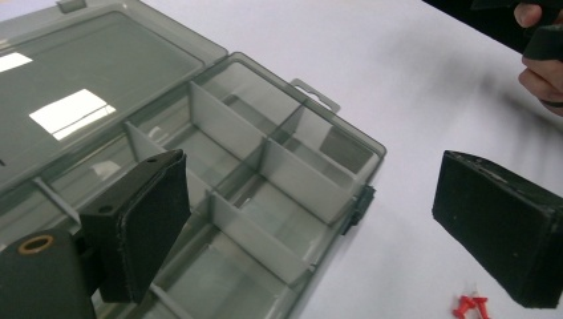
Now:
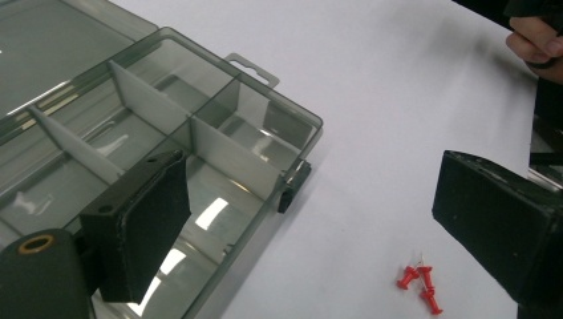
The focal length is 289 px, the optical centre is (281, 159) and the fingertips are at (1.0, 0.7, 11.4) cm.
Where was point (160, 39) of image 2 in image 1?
[230, 62]
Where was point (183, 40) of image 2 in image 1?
[253, 65]
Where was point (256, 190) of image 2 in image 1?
[320, 213]
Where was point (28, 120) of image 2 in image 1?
[121, 132]
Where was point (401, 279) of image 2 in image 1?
[457, 308]
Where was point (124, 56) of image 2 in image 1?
[200, 77]
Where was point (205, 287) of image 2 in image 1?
[292, 307]
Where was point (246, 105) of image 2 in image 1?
[306, 128]
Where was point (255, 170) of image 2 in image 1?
[323, 193]
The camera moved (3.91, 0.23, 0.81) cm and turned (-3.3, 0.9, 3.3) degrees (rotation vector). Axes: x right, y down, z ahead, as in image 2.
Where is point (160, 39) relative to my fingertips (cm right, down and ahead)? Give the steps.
In image 1: (230, 62)
Lens distortion: small
Corrected for the turn = (230, 62) rotated by (3.3, -0.9, -3.3) degrees = (218, 46)
Parallax in x = 218 - 160 = 58 px
Pixels from centre = 218 - 281 = -63 px
Depth = (focal length × move right - pixels from centre × move ahead) / parallax = (289 × 3.91 - (-63) × 0.81) / 58 = (1129.99 - (-51.03)) / 58 = 1181.02 / 58 = 20.4 cm
Right of the camera = (x - centre x) × depth / focal length = (160 - 281) × 20.4 / 289 = -8.5 cm
Down from the camera = (y - centre y) × depth / focal length = (39 - 159) × 20.4 / 289 = -8.5 cm
Offset = (right, down, depth) - fingertips = (-8.5, -8.5, 20.4) - (1.0, 0.7, 11.4) = (-9.5, -9.2, 9.0) cm
Between the fingers? no
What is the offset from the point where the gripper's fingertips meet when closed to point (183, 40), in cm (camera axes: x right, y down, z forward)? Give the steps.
In image 1: (253, 65)
Lens distortion: small
Corrected for the turn = (253, 65) rotated by (3.3, -0.9, -3.3) degrees = (242, 48)
Parallax in x = 242 - 183 = 59 px
Pixels from centre = 242 - 281 = -39 px
Depth = (focal length × move right - pixels from centre × move ahead) / parallax = (289 × 3.91 - (-39) × 0.81) / 59 = (1129.99 - (-31.59)) / 59 = 1161.58 / 59 = 19.7 cm
Right of the camera = (x - centre x) × depth / focal length = (183 - 281) × 19.7 / 289 = -6.7 cm
Down from the camera = (y - centre y) × depth / focal length = (40 - 159) × 19.7 / 289 = -8.1 cm
Offset = (right, down, depth) - fingertips = (-6.7, -8.1, 19.7) - (1.0, 0.7, 11.4) = (-7.7, -8.8, 8.3) cm
Between the fingers? no
